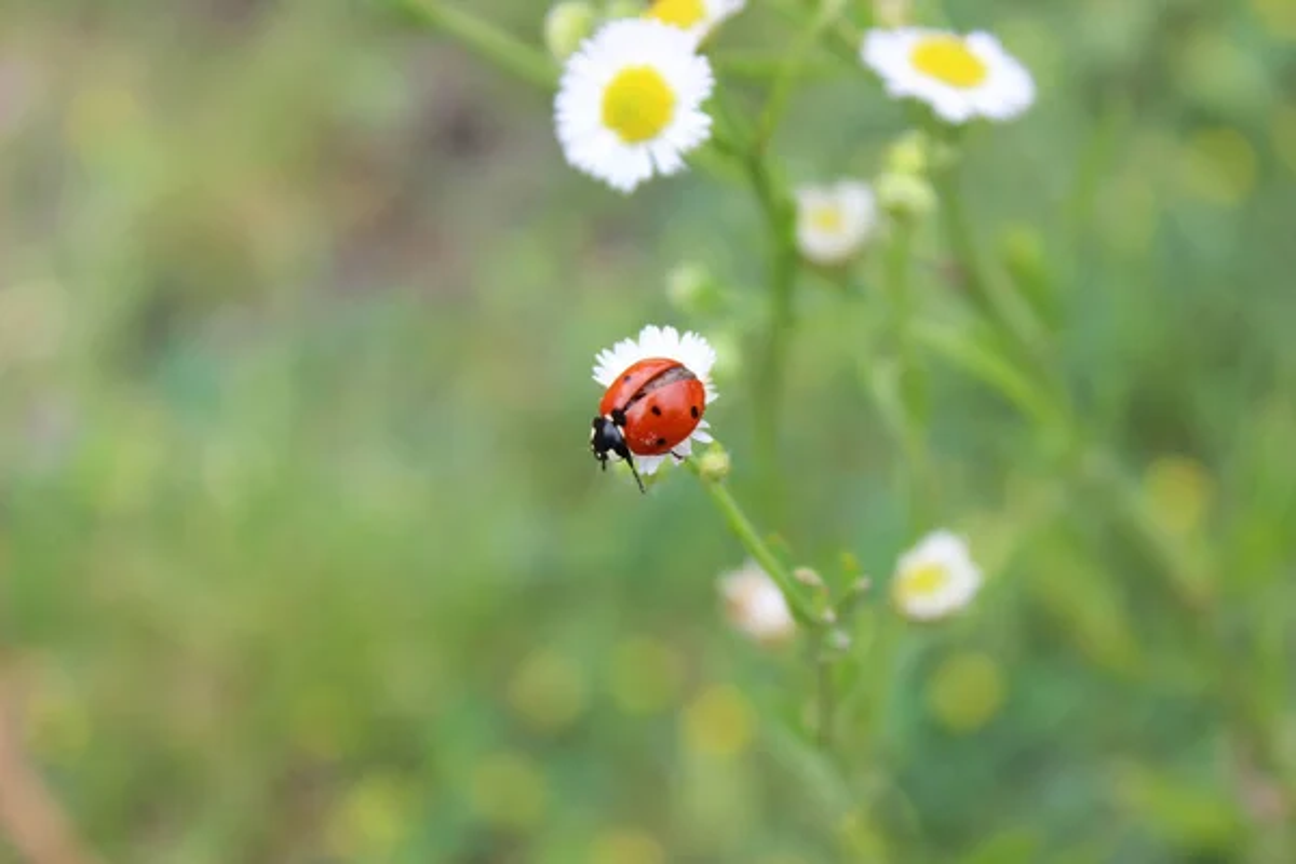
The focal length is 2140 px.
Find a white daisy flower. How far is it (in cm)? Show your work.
Pixel: (633, 102)
Edges: (592, 176), (672, 27)
Size in the image = √((672 − 592)² + (176 − 27)²) = 169 px
Actual size ≈ 1.1 cm
Distance = focal length × actual size ÷ size in the image = 2140 × 1.1 ÷ 169 = 13.9 cm
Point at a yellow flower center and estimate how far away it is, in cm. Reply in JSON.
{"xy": [949, 61], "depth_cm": 14.9}
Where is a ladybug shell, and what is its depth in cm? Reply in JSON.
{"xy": [655, 405], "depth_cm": 12.5}
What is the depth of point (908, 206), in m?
0.143
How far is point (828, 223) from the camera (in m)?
0.157
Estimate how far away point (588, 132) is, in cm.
14.1
